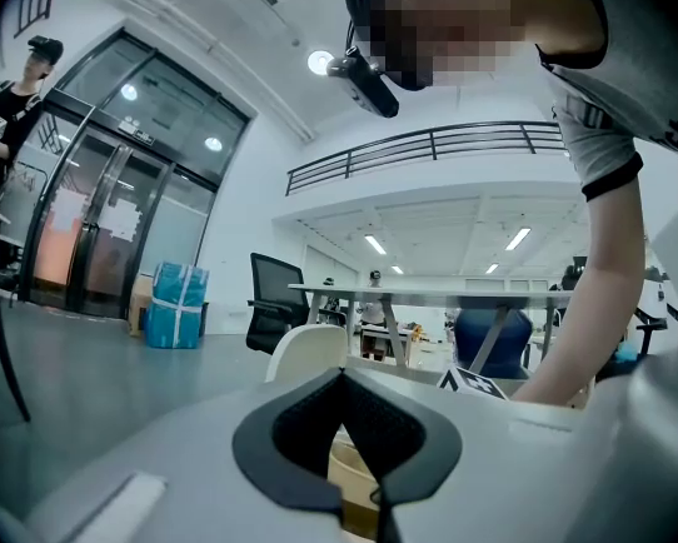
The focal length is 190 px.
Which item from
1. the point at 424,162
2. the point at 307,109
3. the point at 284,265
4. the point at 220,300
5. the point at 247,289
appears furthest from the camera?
the point at 307,109

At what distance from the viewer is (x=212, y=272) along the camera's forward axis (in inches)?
105.16

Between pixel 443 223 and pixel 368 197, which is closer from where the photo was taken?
pixel 368 197

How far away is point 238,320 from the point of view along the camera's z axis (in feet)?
9.55

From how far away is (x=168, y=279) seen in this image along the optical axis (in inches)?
57.45

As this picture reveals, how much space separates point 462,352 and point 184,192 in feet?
12.99

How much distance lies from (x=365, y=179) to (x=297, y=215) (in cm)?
151.5

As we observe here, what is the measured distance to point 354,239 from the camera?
16.184 ft

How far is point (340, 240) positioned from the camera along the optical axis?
519.5cm

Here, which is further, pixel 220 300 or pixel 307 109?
pixel 307 109

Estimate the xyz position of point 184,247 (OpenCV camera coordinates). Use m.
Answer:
(-2.442, -0.403, 2.494)

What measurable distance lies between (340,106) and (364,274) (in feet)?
16.88

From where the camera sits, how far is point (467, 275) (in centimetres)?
597.7

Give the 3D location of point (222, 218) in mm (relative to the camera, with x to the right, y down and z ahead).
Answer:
(-1944, -898, 2804)

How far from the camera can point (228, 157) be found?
10.091ft

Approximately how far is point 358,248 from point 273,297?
462.5cm

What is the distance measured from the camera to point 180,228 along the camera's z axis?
2430 mm

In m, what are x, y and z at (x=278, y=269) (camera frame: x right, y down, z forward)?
(-0.434, -0.015, 1.315)

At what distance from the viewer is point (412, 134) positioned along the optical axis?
2.64 metres

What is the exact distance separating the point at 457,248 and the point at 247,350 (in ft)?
16.20

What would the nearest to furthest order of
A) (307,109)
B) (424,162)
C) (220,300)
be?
(424,162)
(220,300)
(307,109)

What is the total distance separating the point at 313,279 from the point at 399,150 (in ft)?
11.57

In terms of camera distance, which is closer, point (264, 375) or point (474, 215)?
point (264, 375)
